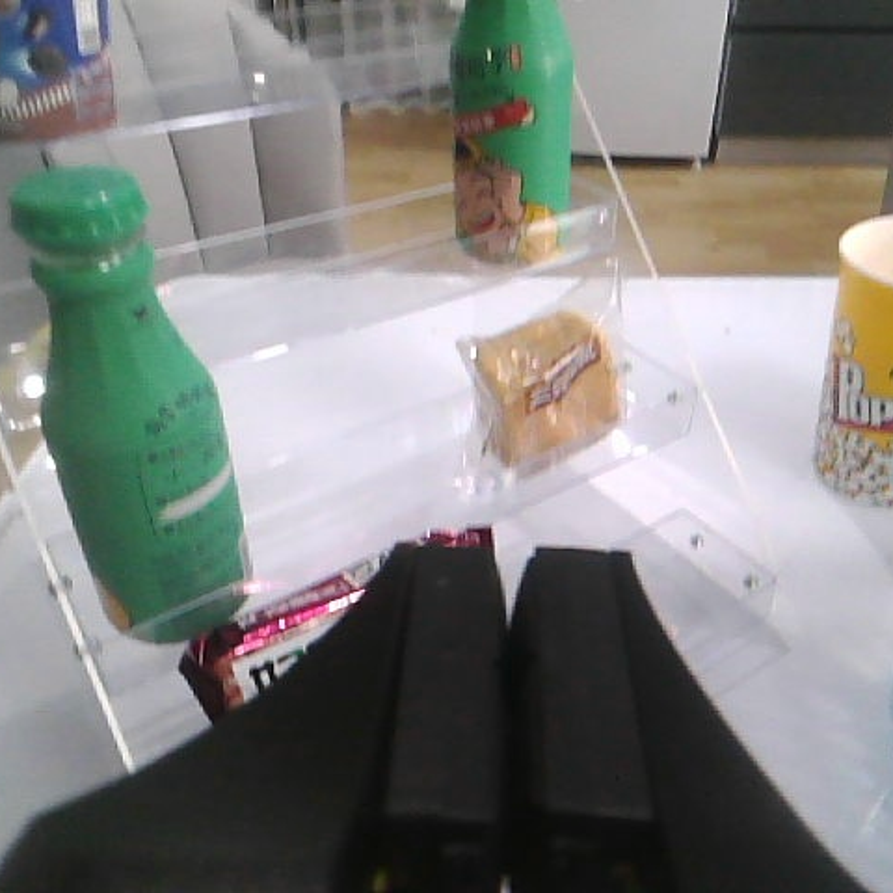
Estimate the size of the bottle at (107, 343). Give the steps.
True size ≈ 19.4 cm
Endpoints: (49, 169), (202, 630)
Apparent size = √((202 − 49)² + (630 − 169)²) = 486 px
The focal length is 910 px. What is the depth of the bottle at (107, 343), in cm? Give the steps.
Distance from the camera = focal length × true size / apparent size = 910 × 19.4 / 486 = 36.3 cm
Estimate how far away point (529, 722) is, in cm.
8.2
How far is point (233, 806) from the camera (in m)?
0.067
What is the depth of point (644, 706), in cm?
8.4
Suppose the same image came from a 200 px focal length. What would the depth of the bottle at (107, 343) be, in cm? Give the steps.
Distance from the camera = focal length × true size / apparent size = 200 × 19.4 / 486 = 8.0 cm
